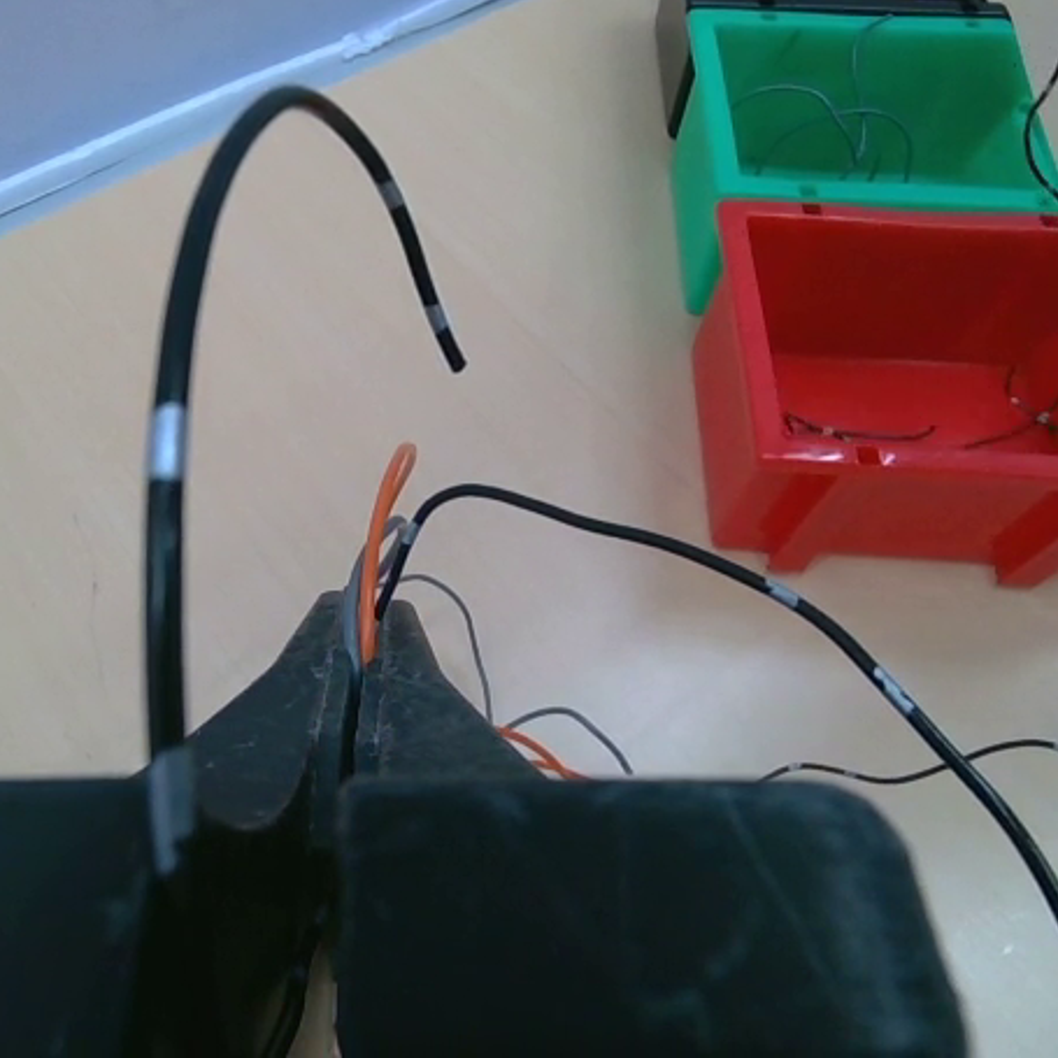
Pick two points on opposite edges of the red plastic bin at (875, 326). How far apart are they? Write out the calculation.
Actual span ≈ 12.7 cm
Opposite edges: (912, 556), (928, 215)
Span in pixels = √((928 - 912)² + (556 - 215)²) = 341 px
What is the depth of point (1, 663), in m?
0.333
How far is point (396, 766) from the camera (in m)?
0.079
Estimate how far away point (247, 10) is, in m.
0.478
